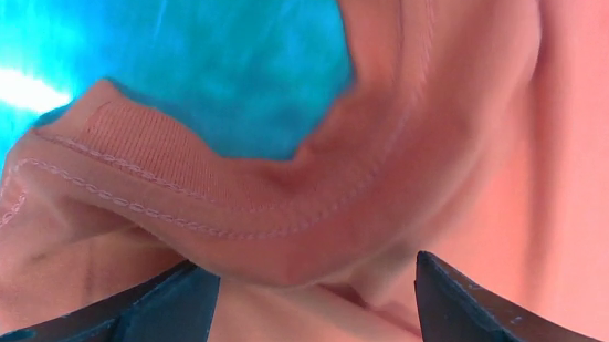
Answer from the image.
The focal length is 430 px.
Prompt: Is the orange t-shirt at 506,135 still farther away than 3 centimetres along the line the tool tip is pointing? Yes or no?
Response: Yes

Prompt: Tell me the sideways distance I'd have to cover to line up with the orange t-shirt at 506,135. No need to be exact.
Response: Right: 7 centimetres

